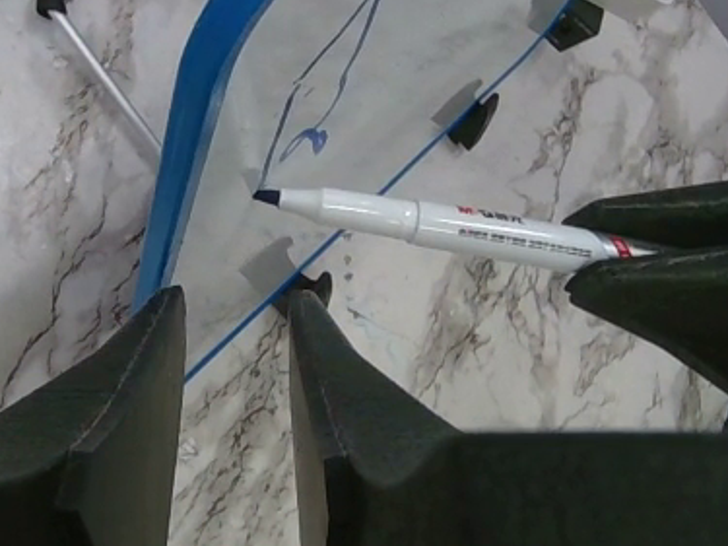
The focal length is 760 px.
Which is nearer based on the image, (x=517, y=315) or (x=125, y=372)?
(x=125, y=372)

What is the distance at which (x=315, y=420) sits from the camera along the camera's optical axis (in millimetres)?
86

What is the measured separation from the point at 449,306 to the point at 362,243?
5.8cm

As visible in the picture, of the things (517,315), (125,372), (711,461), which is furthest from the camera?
(517,315)

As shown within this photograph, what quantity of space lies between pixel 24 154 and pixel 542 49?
0.31 metres

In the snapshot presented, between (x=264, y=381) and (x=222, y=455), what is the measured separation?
0.03m

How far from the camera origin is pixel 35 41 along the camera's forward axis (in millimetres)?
271

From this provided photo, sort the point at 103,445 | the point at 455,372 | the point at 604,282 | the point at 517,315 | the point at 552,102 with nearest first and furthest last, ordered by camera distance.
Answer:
the point at 103,445
the point at 604,282
the point at 455,372
the point at 517,315
the point at 552,102

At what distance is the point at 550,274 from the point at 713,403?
0.15 m

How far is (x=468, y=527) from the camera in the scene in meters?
0.03

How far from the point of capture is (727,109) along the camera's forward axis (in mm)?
574

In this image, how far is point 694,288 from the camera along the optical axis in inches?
6.70

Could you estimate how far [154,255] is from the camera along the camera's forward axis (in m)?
0.14

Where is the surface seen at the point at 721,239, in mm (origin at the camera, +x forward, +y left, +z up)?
(181, -80, 8)

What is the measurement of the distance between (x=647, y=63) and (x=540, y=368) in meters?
0.24

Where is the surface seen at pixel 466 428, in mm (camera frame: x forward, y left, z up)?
(375, -47, -73)

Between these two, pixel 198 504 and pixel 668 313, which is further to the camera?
pixel 198 504

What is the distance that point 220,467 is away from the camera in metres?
0.29

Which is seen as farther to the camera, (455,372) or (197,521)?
(455,372)

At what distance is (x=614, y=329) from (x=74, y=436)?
0.41m

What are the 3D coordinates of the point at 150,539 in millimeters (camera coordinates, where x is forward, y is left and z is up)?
(106, 30, -37)

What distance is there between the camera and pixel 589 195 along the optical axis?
461 mm

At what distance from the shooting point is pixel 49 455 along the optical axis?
0.229 feet
